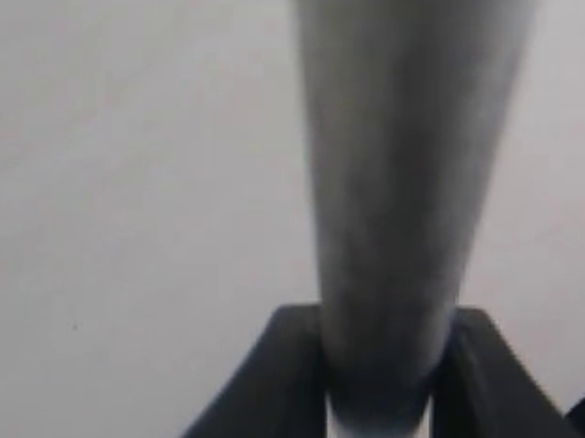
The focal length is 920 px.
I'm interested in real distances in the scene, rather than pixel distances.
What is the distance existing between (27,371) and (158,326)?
37mm

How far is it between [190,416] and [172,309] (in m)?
0.03

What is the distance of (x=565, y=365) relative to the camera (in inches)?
13.10

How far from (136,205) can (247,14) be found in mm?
63

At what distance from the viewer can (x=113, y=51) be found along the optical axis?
0.840 feet

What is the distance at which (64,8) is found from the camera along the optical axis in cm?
25.0

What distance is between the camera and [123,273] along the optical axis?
0.27m

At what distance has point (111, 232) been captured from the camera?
268 mm

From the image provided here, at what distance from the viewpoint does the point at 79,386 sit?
0.28 m

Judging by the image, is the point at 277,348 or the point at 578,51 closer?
the point at 277,348

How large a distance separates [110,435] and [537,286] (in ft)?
0.48

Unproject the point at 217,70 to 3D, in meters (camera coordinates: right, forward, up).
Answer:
(-0.022, 0.266, 0.043)

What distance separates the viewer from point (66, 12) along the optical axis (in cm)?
25.0

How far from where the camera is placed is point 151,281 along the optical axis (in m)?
0.28

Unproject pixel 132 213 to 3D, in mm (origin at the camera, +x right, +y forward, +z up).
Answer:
(-45, 269, 2)

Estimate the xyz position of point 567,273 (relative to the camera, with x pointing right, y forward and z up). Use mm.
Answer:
(97, 324, -20)

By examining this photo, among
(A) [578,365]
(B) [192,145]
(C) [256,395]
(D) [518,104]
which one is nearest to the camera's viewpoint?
(C) [256,395]

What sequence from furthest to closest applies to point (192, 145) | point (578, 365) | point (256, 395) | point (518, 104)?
1. point (578, 365)
2. point (518, 104)
3. point (192, 145)
4. point (256, 395)

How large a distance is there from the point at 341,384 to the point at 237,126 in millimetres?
171

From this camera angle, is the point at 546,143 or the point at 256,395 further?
the point at 546,143

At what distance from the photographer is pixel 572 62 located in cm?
30.5

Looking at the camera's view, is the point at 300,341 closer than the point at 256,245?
Yes

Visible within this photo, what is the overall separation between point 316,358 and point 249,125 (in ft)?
0.58
